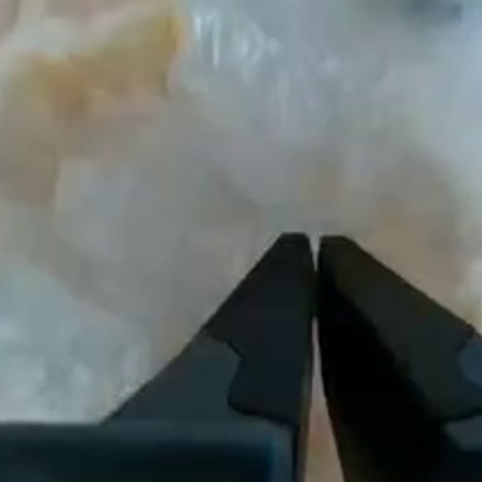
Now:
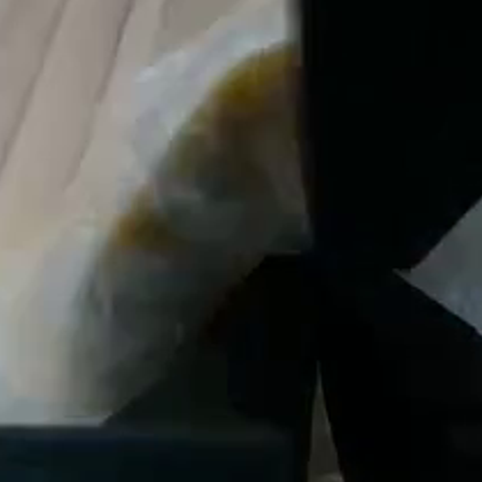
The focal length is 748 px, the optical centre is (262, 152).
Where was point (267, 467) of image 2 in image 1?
on the gripper
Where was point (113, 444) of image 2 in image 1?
on the gripper
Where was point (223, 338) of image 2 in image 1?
on the gripper
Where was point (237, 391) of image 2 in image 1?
on the gripper
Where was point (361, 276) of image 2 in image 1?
on the gripper
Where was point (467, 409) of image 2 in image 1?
on the gripper
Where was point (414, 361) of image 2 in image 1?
on the gripper
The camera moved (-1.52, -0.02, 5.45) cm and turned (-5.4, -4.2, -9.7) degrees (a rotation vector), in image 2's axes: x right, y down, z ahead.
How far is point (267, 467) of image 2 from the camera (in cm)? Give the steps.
Match in image 1: it moves with the camera, so can't triangulate
Depth by eye ≈ 3.5 cm
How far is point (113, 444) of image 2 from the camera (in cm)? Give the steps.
Match in image 1: it moves with the camera, so can't triangulate
Depth by eye ≈ 3.5 cm
